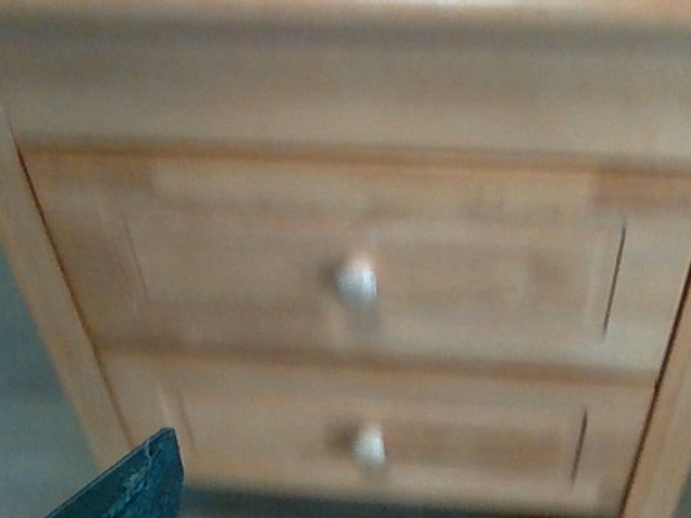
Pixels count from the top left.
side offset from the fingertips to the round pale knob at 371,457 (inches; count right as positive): -1.3
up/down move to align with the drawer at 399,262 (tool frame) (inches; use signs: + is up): -5.1
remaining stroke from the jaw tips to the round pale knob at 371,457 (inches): 12.3
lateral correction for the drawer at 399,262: left
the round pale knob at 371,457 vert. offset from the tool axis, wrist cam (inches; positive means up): -11.7
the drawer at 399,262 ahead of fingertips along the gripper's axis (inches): 11.6
